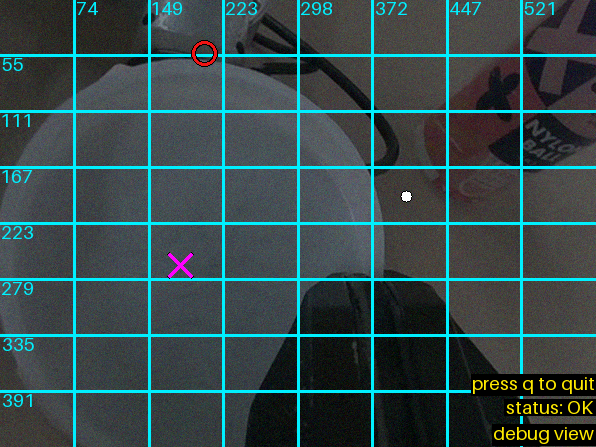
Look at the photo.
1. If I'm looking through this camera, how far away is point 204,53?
about 8.1 inches
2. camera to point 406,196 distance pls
about 12.0 inches
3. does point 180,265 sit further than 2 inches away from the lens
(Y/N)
Y
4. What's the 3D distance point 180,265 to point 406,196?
about 8.5 inches
